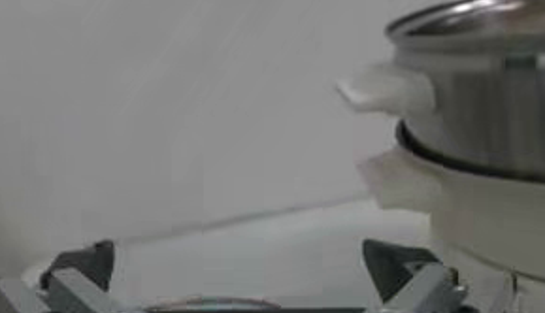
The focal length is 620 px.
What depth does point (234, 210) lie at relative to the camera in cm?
75.4

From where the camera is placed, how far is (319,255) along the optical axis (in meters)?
0.630

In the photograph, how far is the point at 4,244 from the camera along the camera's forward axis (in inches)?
29.44

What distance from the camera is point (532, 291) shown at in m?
0.342

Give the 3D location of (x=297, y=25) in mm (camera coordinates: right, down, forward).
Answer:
(26, -149, 704)

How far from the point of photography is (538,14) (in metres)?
0.502

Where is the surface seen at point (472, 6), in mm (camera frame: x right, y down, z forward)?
(151, -115, 487)

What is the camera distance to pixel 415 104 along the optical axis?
1.178 feet

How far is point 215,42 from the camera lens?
70.2 centimetres

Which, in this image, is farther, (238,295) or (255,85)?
(255,85)

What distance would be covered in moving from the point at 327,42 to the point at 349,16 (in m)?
0.038

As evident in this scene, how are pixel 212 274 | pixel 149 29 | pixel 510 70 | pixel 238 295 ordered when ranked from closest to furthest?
pixel 510 70, pixel 238 295, pixel 212 274, pixel 149 29

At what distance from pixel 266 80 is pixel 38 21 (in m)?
0.272

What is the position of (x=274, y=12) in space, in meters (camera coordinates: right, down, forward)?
(0.001, -0.163, 0.698)

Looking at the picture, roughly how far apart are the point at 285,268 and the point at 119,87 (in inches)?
11.08

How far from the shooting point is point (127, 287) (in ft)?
2.077

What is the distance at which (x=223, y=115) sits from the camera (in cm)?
72.4

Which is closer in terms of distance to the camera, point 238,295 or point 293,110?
point 238,295

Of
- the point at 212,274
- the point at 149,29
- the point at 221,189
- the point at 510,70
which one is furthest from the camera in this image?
the point at 221,189

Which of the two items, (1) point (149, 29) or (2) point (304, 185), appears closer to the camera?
(1) point (149, 29)

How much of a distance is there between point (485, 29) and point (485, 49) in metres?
0.200

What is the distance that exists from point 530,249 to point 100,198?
1.729 feet

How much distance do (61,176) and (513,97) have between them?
0.561m
